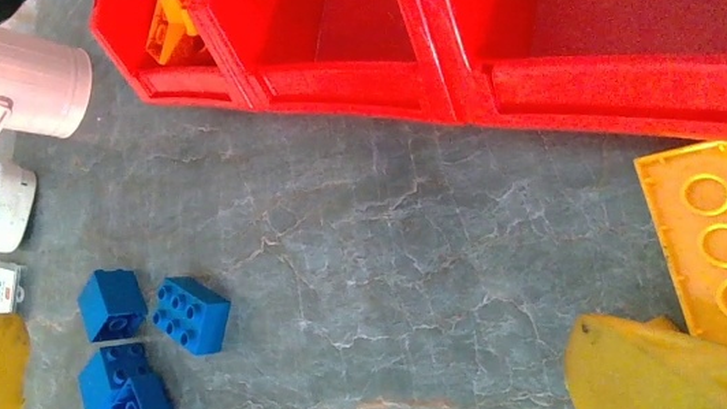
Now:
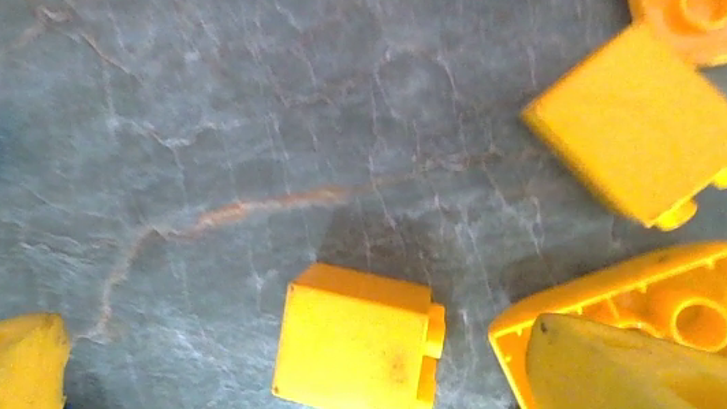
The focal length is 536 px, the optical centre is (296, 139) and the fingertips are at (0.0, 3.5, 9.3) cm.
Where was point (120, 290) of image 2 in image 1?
out of view
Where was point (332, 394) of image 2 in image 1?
out of view
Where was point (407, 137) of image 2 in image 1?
[502, 370]
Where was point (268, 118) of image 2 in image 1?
[401, 337]
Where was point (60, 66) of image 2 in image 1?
[272, 278]
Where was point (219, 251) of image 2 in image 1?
out of view
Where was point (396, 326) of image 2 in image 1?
out of view
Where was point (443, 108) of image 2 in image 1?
[529, 351]
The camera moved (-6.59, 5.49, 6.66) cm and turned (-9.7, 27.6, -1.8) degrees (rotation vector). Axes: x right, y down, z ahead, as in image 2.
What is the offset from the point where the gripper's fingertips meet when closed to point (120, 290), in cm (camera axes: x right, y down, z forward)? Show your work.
In image 1: out of view, so can't triangulate
Depth ≈ 19.6 cm
Right of the camera = (x - centre x) · depth / focal length = (120 - 296) · 19.6 / 536 = -6.4 cm
Down from the camera = (y - centre y) · depth / focal length = (290 - 139) · 19.6 / 536 = 5.5 cm
From the fingertips = (right, down, depth) - fingertips = (-6.4, 5.5, 19.6) - (0.0, 3.5, 9.3) = (-6.4, 2.0, 10.3) cm
Between the fingers? no
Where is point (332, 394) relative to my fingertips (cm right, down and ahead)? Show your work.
In image 1: out of view, so can't triangulate
Depth ≈ 14.2 cm
Right of the camera = (x - centre x) · depth / focal length = (332 - 296) · 14.2 / 536 = 1.0 cm
Down from the camera = (y - centre y) · depth / focal length = (394 - 139) · 14.2 / 536 = 6.8 cm
From the fingertips = (right, down, depth) - fingertips = (1.0, 6.8, 14.2) - (0.0, 3.5, 9.3) = (1.0, 3.3, 4.9) cm
Between the fingers? no
